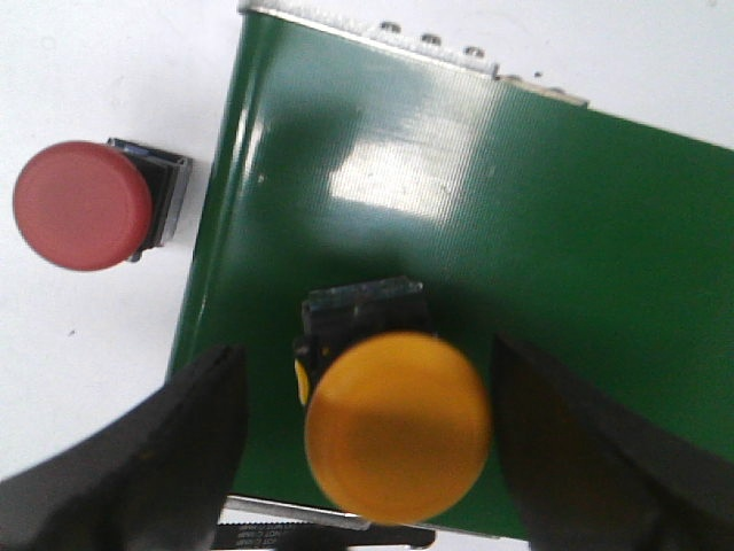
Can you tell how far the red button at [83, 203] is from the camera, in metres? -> 0.167 metres
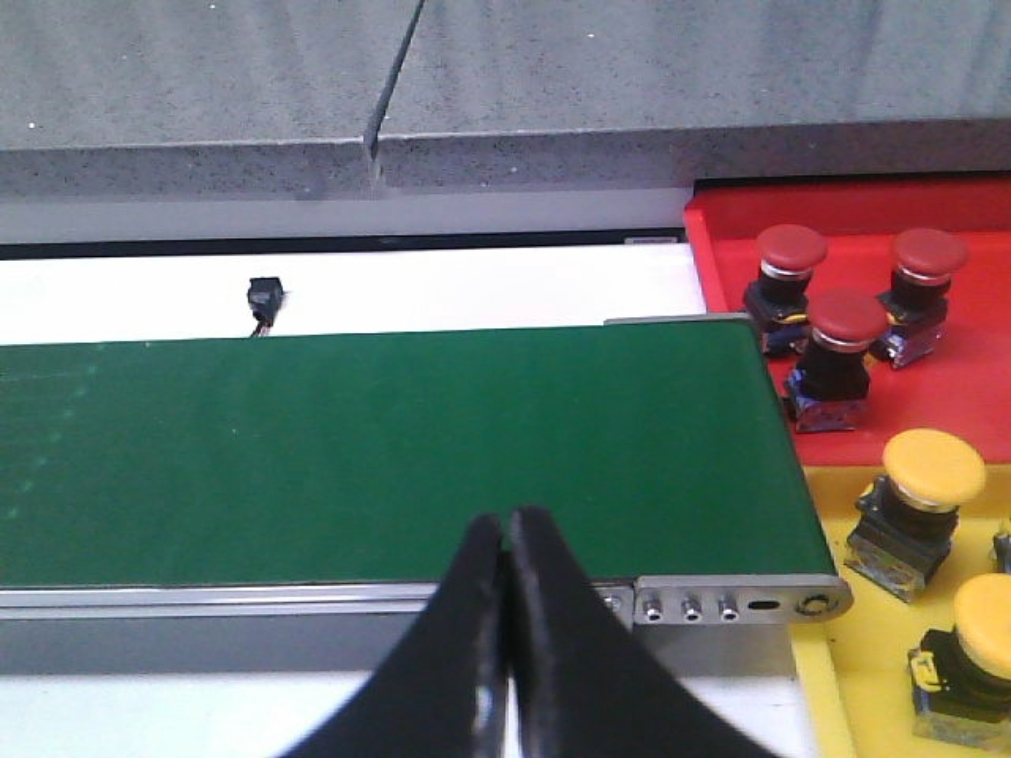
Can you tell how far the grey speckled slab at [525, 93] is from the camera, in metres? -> 0.556 metres
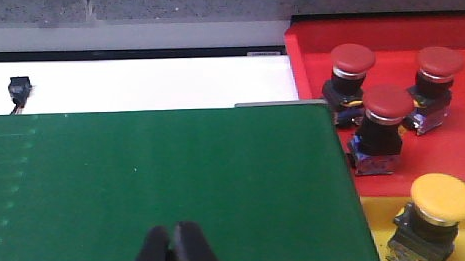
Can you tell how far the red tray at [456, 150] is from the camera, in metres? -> 0.447 metres
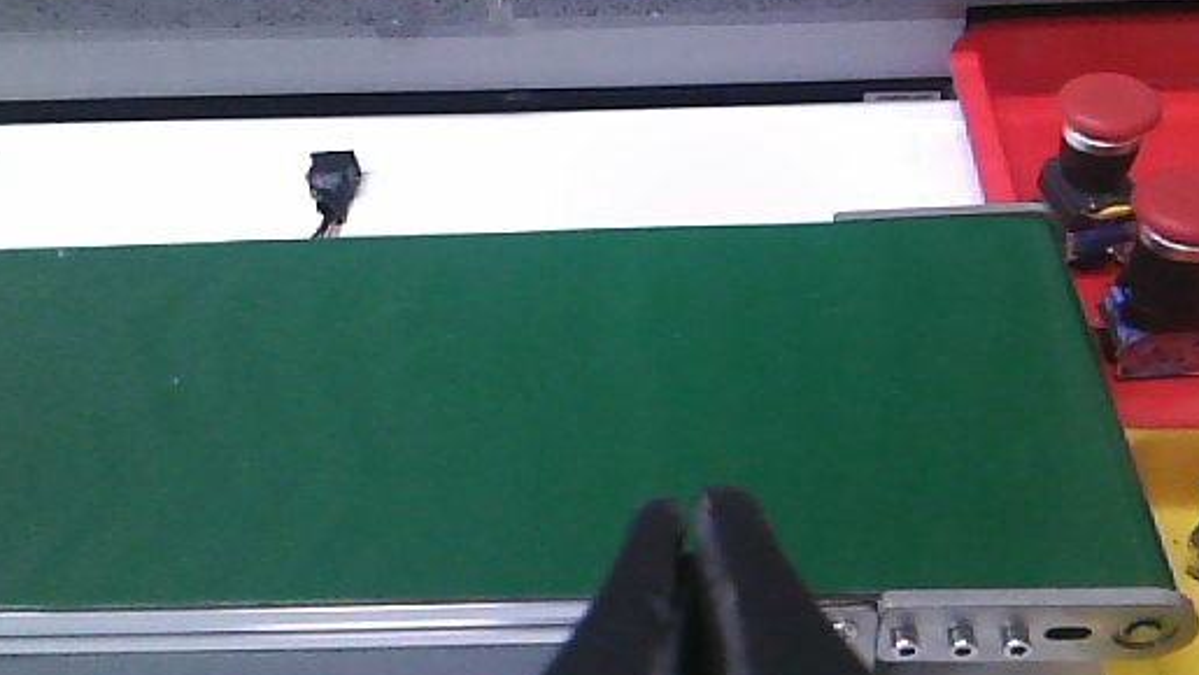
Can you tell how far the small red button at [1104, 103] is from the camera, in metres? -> 0.433 metres
